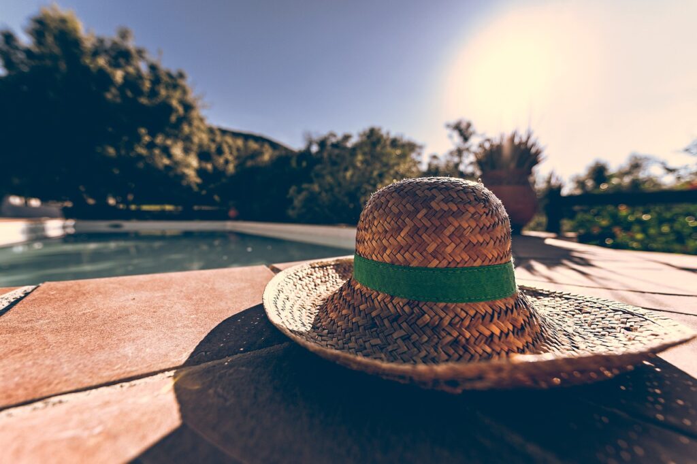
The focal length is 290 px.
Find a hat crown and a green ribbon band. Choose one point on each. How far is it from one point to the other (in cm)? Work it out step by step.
Hat crown: pixel (434, 224), depth ~ 31.7 cm
Green ribbon band: pixel (437, 281), depth ~ 31.3 cm
Gap in the image plane ~ 6.0 cm
Depth gap = 31.7 - 31.3 = 0.4 cm
Distance = sqrt(gap in the image plane**2 + depth gap**2) = sqrt(6.0**2 + 0.4**2) = 6.0 cm
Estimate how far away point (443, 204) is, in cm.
32.0
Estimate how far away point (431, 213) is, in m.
0.32
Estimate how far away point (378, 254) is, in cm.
33.0
